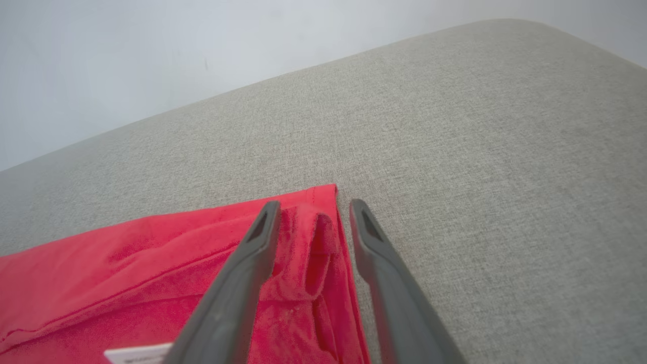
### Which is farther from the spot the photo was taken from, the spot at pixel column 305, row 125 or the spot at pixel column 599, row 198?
spot at pixel column 305, row 125

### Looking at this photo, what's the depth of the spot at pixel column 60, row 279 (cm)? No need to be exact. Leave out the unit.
15

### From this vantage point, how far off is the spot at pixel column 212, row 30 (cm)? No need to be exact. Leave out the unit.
41

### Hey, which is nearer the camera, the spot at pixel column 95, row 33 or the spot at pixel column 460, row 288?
spot at pixel column 460, row 288

